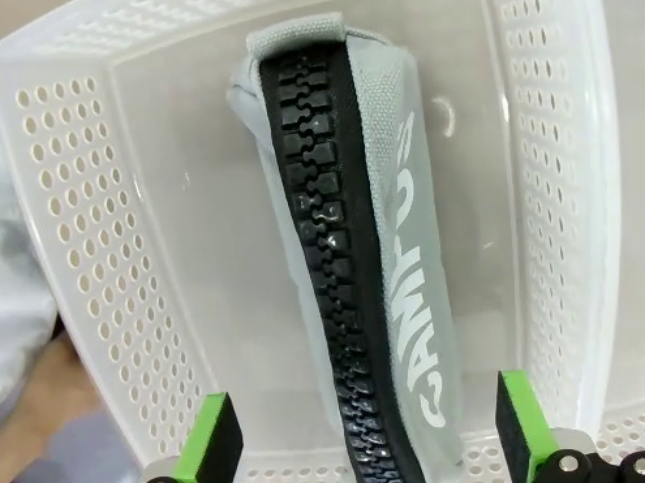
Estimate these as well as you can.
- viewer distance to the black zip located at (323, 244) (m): 0.134
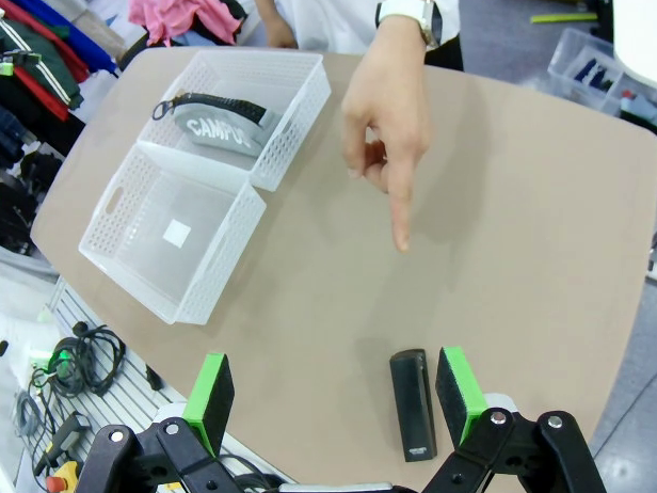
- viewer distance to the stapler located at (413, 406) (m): 0.354
